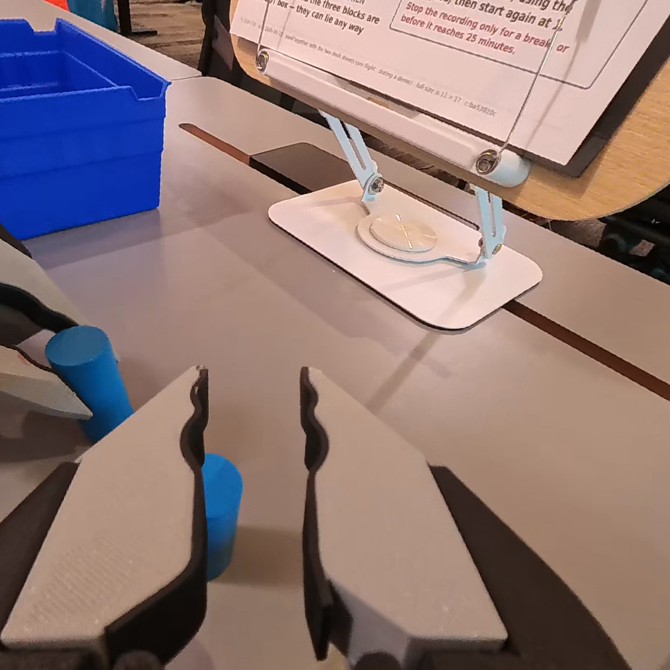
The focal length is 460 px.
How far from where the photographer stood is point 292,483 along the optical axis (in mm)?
243

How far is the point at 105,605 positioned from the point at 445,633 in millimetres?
48

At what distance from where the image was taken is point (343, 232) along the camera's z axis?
46.6cm

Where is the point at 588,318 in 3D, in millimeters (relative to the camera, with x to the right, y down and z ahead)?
(203, -5, 439)

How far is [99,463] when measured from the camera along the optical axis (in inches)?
3.30

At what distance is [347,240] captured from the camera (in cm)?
45.9

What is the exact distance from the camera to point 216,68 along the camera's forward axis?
1701mm

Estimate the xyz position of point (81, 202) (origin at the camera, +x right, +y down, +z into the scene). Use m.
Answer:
(-0.215, -0.107, 0.381)

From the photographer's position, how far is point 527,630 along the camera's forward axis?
6.3 cm

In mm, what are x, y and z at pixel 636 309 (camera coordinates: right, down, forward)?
(251, -12, 464)

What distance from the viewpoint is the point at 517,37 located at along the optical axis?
0.29 meters

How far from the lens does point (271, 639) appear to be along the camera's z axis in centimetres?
17.8

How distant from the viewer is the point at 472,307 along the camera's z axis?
41.1cm
